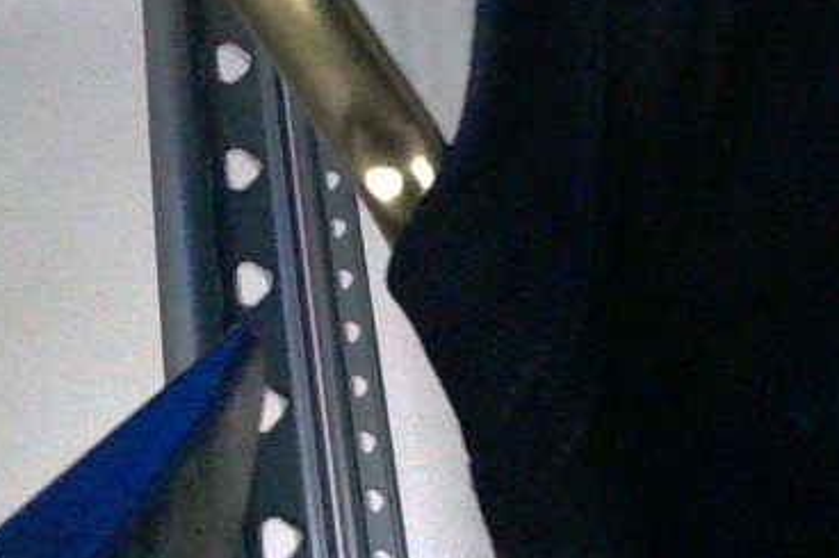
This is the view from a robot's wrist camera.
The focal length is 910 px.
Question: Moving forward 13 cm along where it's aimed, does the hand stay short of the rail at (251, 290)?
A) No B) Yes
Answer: B

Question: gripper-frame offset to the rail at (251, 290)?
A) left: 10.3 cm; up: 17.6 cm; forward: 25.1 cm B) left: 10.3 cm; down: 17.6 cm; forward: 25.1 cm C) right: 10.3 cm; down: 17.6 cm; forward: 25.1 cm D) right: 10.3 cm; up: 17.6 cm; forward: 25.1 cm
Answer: B

